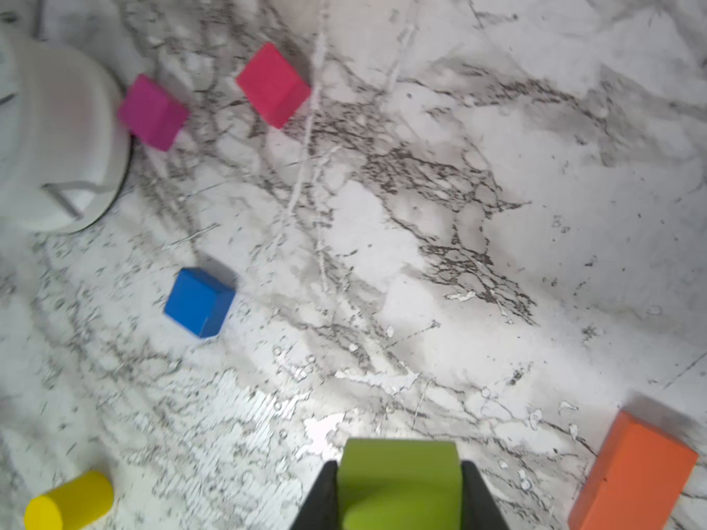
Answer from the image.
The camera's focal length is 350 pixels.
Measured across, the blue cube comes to 33 mm.
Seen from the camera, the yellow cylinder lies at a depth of 214 mm.
